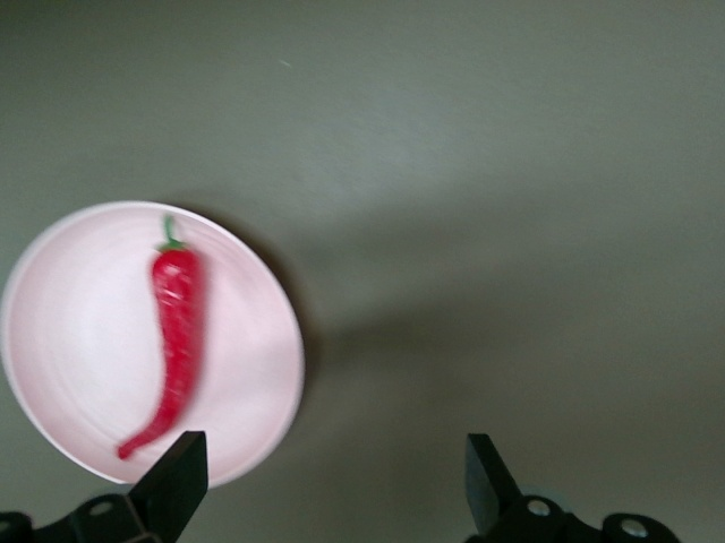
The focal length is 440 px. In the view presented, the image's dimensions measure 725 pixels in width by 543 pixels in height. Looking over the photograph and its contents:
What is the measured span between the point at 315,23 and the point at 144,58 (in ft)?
0.364

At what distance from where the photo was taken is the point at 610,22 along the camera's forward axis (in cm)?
25.8

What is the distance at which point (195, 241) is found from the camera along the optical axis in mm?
280

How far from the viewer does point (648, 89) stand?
0.866 ft

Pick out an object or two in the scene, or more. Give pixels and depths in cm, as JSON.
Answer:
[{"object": "pink plate", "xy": [69, 372], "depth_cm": 30.1}]

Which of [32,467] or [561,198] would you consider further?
[32,467]

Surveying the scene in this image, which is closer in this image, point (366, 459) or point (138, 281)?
point (138, 281)

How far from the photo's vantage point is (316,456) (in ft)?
1.051

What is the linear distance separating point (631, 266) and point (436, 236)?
12.8 cm

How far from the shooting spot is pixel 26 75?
281 millimetres

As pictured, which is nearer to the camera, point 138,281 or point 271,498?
point 138,281

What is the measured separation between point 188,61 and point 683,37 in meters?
0.300

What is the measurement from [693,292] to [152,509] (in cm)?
32.4

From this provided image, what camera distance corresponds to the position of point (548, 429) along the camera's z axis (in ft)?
1.008

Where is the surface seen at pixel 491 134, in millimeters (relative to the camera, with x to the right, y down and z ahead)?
(78, -89, 273)

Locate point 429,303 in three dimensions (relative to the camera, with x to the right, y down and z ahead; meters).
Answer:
(0.043, 0.018, 0.295)

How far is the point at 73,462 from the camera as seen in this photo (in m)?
0.331

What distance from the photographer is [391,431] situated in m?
0.314
